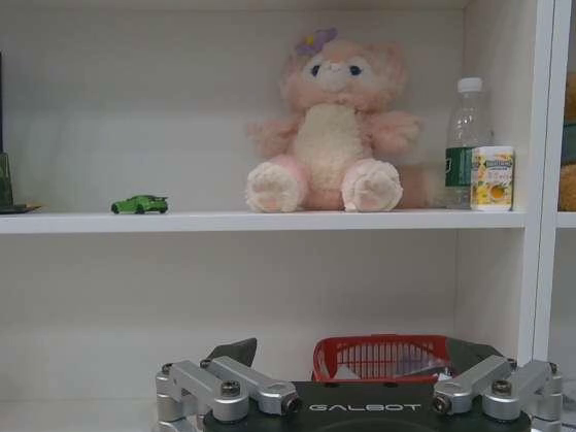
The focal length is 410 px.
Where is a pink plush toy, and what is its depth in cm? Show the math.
Location: (340, 85)
Endpoints: (275, 119), (419, 127)
Apparent size = sqrt((419 - 275)^2 + (127 - 119)^2) = 144 px
Physical size: about 20.6 cm
Depth = focal length * physical size / apparent size = 410 * 20.6 / 144 = 58.7 cm
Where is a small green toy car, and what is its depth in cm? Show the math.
Location: (142, 203)
Endpoints: (112, 204), (167, 204)
Apparent size = 167 - 112 = 55 px
Physical size: about 7.6 cm
Depth = focal length * physical size / apparent size = 410 * 7.6 / 55 = 56.7 cm
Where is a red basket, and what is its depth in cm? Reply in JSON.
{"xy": [378, 358], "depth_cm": 72.9}
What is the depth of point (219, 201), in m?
0.70
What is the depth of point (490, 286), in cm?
57.5
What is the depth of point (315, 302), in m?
0.72
